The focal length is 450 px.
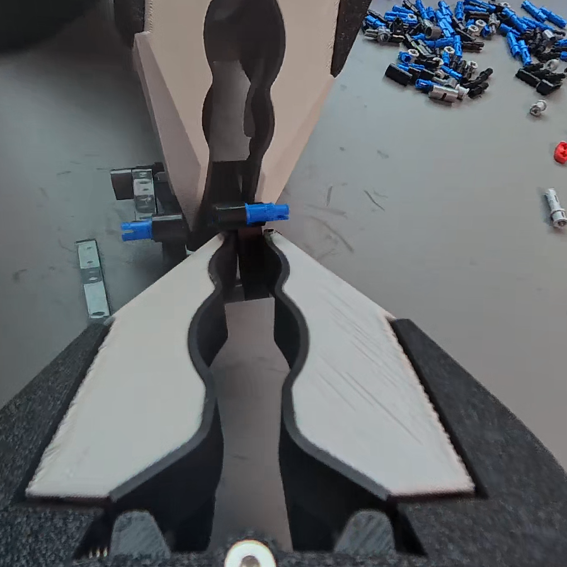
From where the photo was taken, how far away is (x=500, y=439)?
7.4 cm

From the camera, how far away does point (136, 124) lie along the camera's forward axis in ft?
0.758

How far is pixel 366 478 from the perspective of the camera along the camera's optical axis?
6.7 centimetres

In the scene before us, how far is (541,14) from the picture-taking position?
1.179 feet

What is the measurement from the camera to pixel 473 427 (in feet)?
0.247

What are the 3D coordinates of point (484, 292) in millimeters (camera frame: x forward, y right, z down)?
(222, 95, 4)

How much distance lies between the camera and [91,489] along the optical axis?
62mm

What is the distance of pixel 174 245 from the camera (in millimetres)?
185

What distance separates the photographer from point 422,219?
0.779ft

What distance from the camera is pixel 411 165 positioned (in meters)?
0.256
